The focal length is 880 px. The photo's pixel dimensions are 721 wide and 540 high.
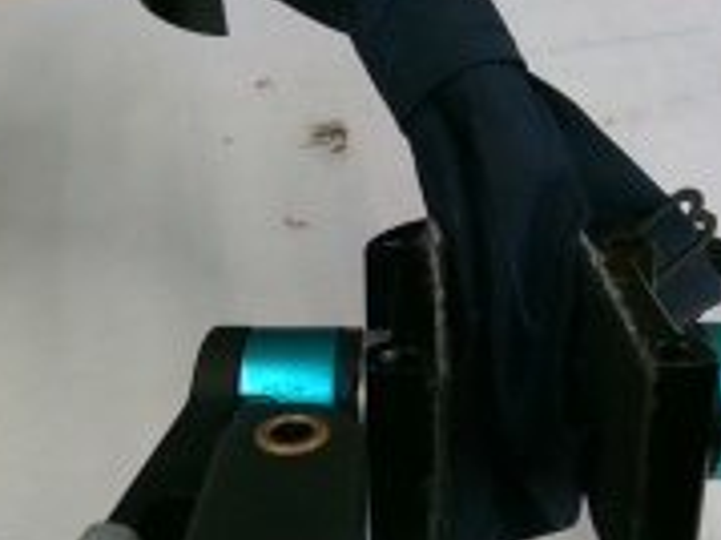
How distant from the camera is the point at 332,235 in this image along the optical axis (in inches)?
13.89

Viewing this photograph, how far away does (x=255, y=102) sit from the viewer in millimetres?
416

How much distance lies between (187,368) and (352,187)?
0.108m

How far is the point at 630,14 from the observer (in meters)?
0.453

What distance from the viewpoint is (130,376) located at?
31.2cm

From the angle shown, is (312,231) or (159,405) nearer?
(159,405)

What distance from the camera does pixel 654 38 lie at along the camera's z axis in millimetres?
437

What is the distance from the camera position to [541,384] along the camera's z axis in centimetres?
9.7

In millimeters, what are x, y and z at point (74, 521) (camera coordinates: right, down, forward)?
(-88, 78, 277)

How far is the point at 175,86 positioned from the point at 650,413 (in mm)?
384

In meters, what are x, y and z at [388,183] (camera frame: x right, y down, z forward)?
(0.012, -0.037, 0.372)

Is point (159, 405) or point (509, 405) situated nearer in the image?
point (509, 405)

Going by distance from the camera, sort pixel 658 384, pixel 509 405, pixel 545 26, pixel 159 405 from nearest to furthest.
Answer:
pixel 658 384 → pixel 509 405 → pixel 159 405 → pixel 545 26

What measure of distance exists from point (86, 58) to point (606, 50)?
261 mm

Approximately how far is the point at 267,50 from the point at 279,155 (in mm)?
82

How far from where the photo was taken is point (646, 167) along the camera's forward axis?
37.1cm

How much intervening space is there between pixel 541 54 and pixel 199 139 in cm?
17.2

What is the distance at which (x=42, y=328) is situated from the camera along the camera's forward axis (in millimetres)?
330

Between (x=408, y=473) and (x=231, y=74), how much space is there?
0.378 metres

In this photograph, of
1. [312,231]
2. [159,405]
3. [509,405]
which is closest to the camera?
[509,405]

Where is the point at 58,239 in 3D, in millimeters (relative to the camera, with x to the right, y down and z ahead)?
(-121, -12, 361)

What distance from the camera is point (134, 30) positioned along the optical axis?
0.464m

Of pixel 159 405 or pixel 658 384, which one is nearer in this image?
pixel 658 384
